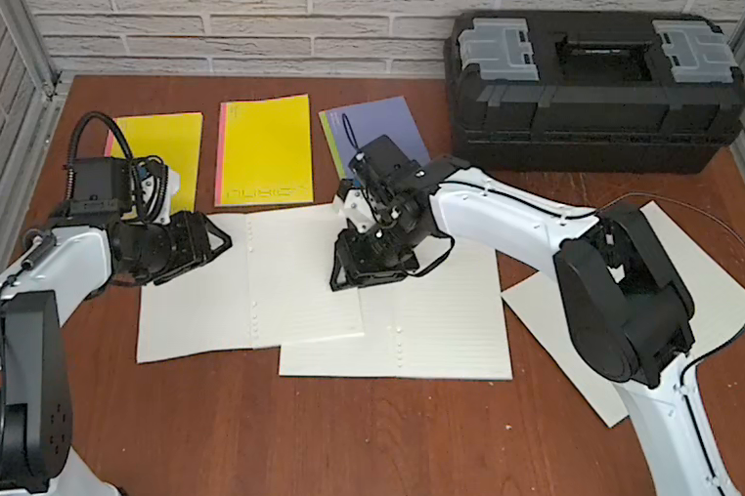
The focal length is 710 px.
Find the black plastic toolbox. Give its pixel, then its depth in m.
(530, 91), 0.987 m
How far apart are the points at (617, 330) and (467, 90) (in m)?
0.488
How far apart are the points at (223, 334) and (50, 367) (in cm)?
49.3
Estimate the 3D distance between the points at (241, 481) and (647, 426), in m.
0.462
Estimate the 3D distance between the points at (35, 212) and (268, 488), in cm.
53.4
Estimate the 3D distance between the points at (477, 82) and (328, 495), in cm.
56.3
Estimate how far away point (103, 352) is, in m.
0.922
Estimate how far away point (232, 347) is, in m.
0.925
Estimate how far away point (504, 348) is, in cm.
92.2
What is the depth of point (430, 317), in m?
0.949
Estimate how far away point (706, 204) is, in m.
1.081
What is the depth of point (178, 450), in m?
0.847
